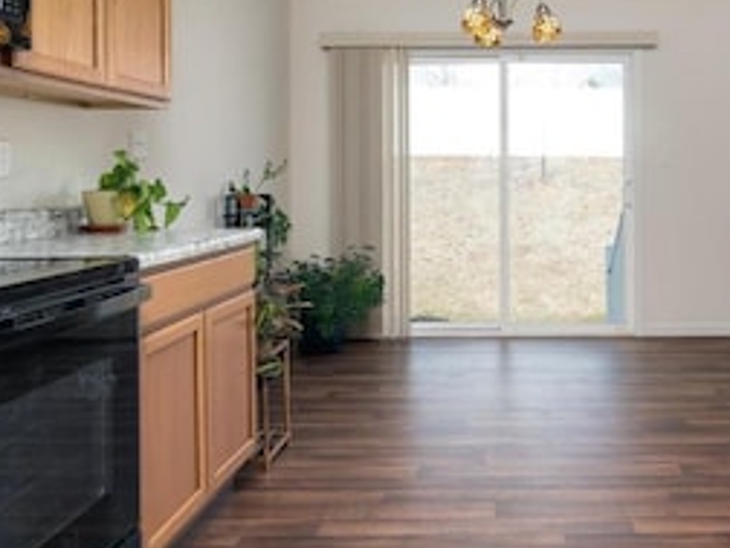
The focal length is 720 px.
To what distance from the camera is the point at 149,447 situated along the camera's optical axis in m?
2.03

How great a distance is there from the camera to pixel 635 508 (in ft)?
7.75

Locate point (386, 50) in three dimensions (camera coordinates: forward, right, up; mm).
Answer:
(4700, 176, 1498)

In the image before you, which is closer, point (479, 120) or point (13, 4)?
point (13, 4)

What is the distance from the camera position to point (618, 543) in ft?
7.12

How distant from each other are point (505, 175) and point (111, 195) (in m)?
2.88

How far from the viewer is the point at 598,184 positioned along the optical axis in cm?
471

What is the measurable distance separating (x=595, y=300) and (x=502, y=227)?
805 mm

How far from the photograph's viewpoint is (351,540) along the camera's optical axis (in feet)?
7.69

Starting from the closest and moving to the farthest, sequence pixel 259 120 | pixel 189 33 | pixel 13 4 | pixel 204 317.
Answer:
pixel 13 4 → pixel 204 317 → pixel 189 33 → pixel 259 120

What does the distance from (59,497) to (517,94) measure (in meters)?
3.82

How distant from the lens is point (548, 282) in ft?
15.8

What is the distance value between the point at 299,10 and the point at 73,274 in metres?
3.72

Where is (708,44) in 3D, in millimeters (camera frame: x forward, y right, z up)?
(4385, 2319, 1541)

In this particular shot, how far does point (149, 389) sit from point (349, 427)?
4.70 feet

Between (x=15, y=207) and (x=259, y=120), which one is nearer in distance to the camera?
(x=15, y=207)

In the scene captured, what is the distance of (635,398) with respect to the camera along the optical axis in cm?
344

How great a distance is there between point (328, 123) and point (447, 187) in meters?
0.90

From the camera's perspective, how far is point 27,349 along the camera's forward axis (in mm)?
1480

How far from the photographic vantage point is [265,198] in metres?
4.05

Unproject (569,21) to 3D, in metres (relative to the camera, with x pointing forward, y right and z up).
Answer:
(4.48, 1.37, 1.69)

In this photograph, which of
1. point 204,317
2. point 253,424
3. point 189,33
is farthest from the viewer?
point 189,33

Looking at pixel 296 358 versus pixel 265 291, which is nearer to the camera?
pixel 265 291
